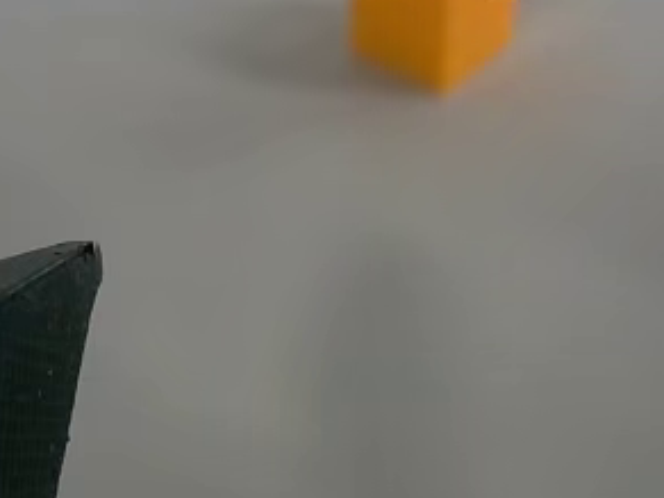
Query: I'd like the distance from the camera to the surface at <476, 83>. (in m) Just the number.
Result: 0.223
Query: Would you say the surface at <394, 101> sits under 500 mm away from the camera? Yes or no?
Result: Yes.
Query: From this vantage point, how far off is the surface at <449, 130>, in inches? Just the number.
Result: 8.3
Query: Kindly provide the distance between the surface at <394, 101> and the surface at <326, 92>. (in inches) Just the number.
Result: 0.7
